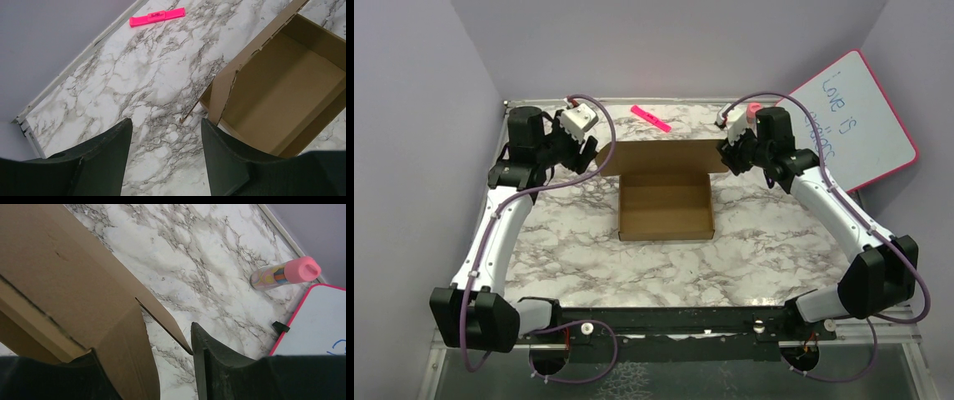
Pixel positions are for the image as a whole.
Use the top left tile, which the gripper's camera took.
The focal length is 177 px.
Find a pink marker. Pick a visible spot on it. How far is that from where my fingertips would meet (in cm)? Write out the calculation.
Where the fingertips would meet: at (166, 122), depth: about 14.9 cm
Pink marker: at (157, 17), depth: about 48.4 cm
Ahead = object depth - fingertip depth = 48.4 - 14.9 = 33.5 cm
Right of the fingertips: about -4.1 cm
Down from the fingertips: about -24.6 cm
Straight-line distance = sqrt(ahead^2 + right^2 + down^2) = sqrt(33.5^2 + (-4.1)^2 + (-24.6)^2) = 41.8 cm
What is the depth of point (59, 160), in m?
0.064
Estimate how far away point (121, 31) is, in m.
0.513
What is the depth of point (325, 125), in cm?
31.8
